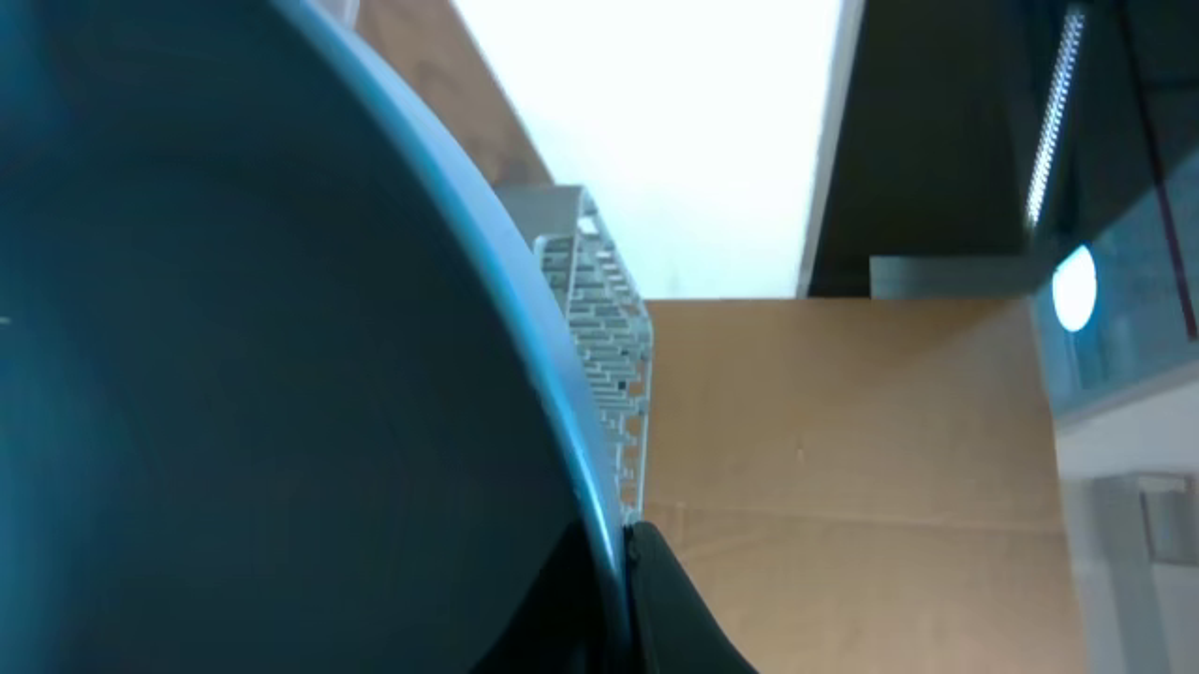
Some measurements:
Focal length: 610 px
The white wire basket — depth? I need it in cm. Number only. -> 93.2
